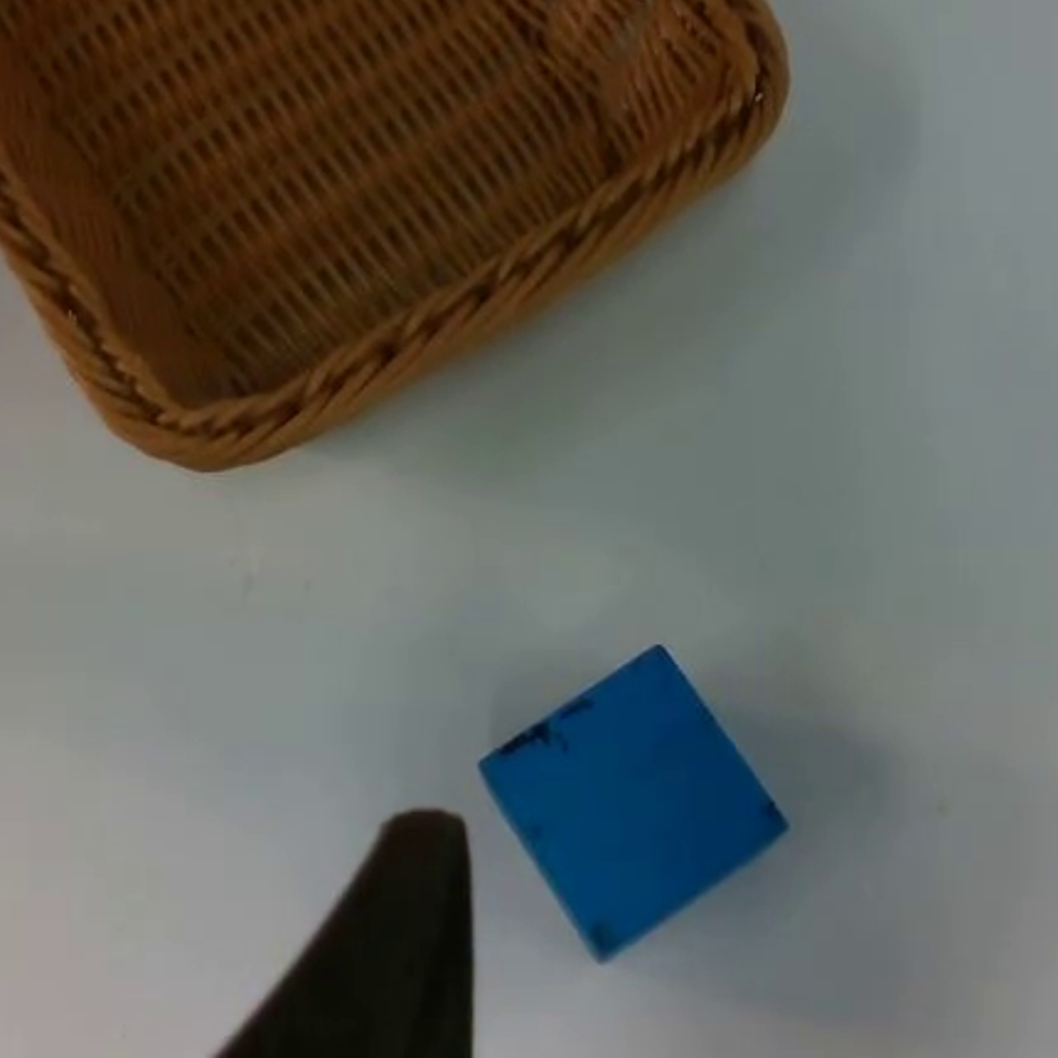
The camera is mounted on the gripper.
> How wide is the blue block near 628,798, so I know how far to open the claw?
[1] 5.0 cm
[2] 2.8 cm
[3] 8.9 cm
1
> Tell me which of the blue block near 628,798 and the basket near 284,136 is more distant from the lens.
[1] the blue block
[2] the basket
2
